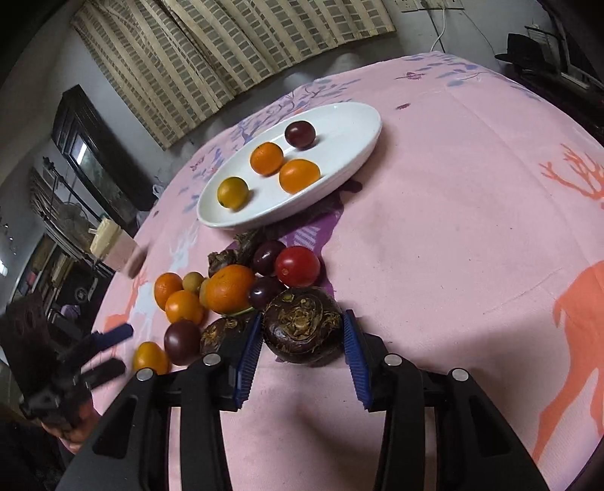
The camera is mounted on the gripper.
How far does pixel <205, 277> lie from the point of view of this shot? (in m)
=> about 0.240 m
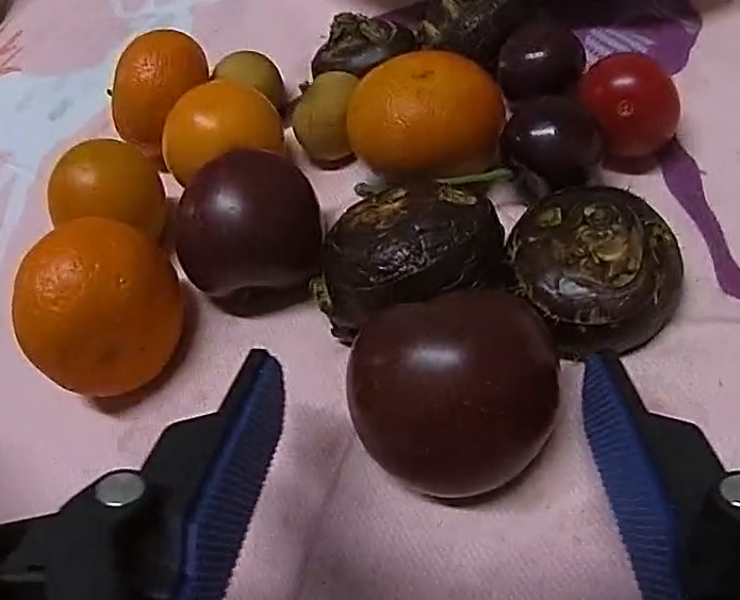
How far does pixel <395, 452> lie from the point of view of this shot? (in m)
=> about 0.119 m
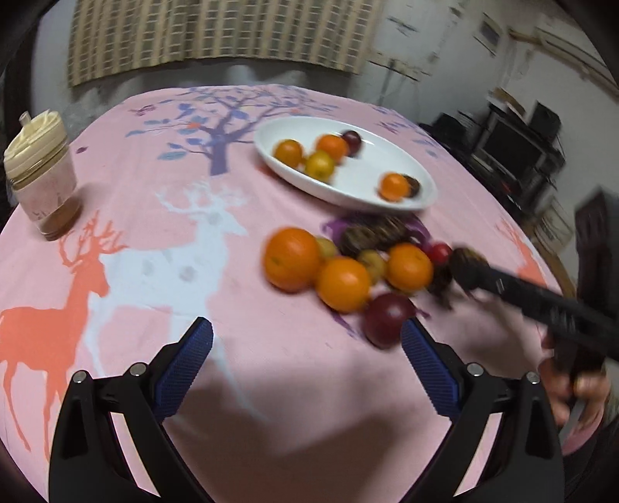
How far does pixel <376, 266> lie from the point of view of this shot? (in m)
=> about 0.182 m
